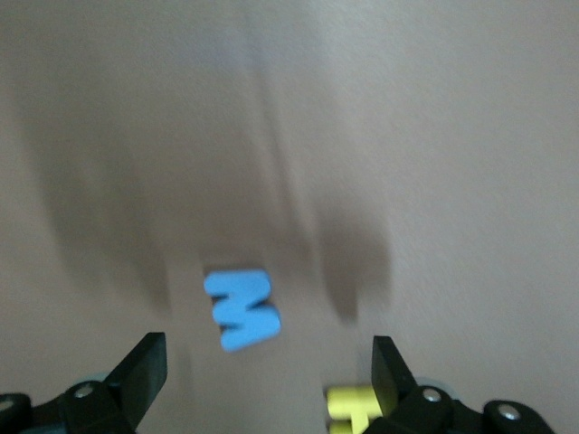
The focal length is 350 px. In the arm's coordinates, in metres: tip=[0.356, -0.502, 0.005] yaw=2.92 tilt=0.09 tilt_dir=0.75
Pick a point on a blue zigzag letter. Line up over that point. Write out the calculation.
Blue zigzag letter: pixel (250, 323)
Where the gripper would land: (273, 340)
Error right in the image ≈ -0.010 m
Error up in the image ≈ 0.011 m
Image right, in the arm's axes = (cos(yaw), sin(yaw)) = (cos(2.92), sin(2.92)) = (-0.976, 0.220)
Image up, in the arm's axes = (-sin(yaw), cos(yaw)) = (-0.220, -0.976)
Move = error right · image right + error up · image up = -0.010 · (-0.976, 0.220) + 0.011 · (-0.220, -0.976) = (0.007, -0.013) m
Goal = tip + move = (0.356, -0.502) + (0.007, -0.013) = (0.363, -0.515) m
Distance to move = √(0.007² + (-0.013)²) = 0.015 m
Lined up before moving (within 0.02 m)? 0.015 < 0.02, so yes
